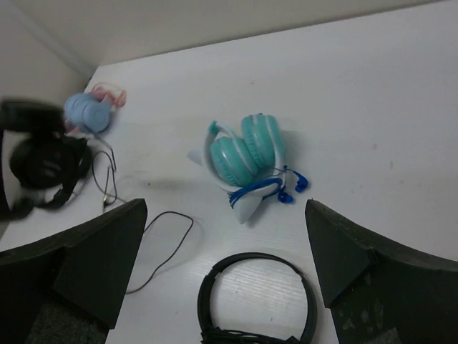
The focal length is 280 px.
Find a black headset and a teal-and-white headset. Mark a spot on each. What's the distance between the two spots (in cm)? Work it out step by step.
Black headset: at (51, 159), depth ≈ 34.5 cm
Teal-and-white headset: at (236, 161), depth ≈ 41.6 cm
Difference across the image ≈ 22.9 cm
Depth difference = 41.6 - 34.5 = 7.1 cm
Total distance = √(difference across the image² + depth difference²) = √(22.9² + 7.1²) = 24.0 cm
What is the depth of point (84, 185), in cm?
64.4
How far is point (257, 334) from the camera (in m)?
0.358
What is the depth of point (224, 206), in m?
0.468
